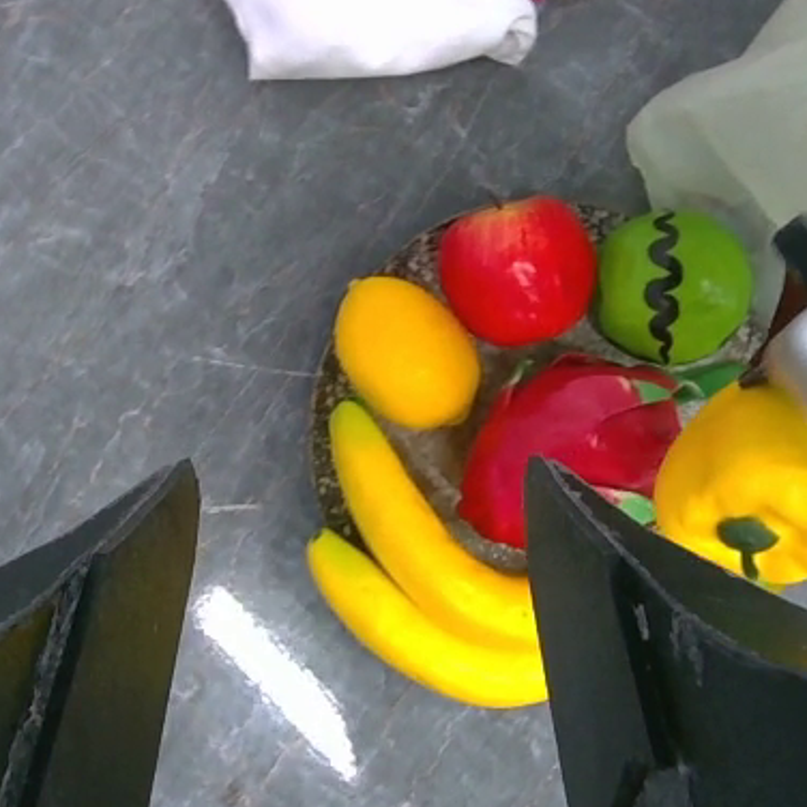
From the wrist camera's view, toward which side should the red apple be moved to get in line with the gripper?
left
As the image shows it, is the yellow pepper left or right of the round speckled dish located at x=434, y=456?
right
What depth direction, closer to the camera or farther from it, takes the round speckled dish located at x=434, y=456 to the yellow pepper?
closer
